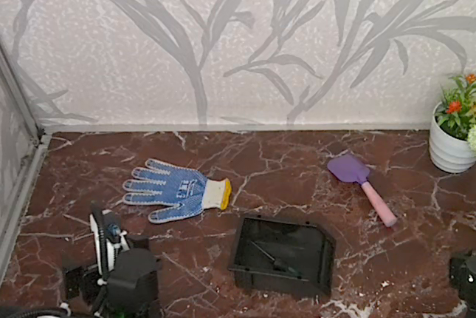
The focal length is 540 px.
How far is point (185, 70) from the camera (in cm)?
116.4
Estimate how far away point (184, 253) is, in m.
1.030
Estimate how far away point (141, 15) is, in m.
1.056
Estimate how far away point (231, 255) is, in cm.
94.2
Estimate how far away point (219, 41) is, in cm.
110.8
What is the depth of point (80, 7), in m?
1.040
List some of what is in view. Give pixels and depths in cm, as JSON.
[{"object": "purple pink toy spatula", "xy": [345, 166], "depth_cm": 116.9}, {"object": "potted artificial flower plant", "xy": [469, 131], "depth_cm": 103.6}, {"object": "blue white work glove", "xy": [180, 193], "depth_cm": 111.7}]
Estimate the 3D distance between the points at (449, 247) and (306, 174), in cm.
32.3
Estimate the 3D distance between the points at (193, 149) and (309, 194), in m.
0.283
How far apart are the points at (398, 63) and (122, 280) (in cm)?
74.9
